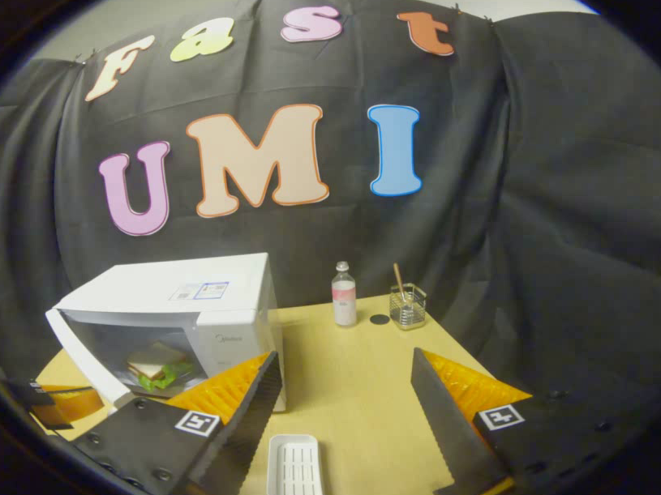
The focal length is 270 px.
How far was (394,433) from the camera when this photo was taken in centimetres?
30.9

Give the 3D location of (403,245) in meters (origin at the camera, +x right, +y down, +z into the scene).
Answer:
(0.222, -0.008, 0.765)

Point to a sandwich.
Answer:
(157, 365)

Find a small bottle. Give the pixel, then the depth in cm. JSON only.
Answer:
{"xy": [345, 295], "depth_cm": 64.5}

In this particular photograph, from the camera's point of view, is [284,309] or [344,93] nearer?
[344,93]

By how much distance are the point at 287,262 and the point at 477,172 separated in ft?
2.238

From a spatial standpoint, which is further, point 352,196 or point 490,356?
point 490,356

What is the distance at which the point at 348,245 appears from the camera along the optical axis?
2.464 ft

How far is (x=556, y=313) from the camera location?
0.541m

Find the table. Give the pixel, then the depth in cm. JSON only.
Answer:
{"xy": [357, 372], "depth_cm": 48.5}

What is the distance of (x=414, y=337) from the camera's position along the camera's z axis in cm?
58.8

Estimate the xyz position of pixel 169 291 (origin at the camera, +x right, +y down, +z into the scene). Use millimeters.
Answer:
(-274, 83, 370)

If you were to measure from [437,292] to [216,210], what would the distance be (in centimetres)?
77.4

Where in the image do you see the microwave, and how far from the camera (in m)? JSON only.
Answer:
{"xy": [178, 295], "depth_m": 0.360}

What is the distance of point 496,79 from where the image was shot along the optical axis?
57.7cm

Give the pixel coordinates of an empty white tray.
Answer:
(294, 467)

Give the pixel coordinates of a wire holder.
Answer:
[407,307]

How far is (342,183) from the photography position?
686 millimetres

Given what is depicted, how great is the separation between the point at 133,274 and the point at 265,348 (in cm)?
38.2

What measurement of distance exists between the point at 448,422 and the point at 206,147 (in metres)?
0.748

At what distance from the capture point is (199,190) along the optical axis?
629 millimetres

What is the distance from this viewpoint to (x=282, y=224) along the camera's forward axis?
69.7cm

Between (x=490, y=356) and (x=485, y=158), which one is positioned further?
(x=490, y=356)
